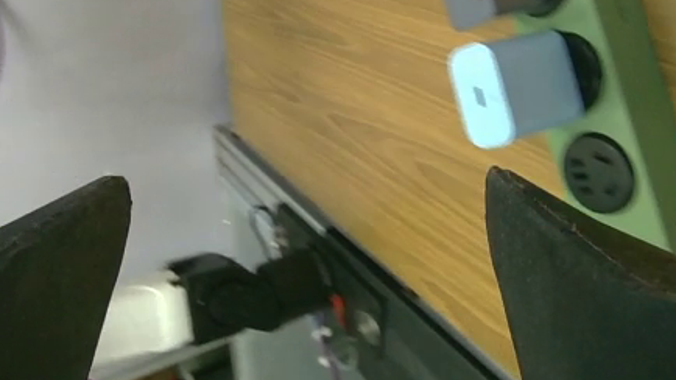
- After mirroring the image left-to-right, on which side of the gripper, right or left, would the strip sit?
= left
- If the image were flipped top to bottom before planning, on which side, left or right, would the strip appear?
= right
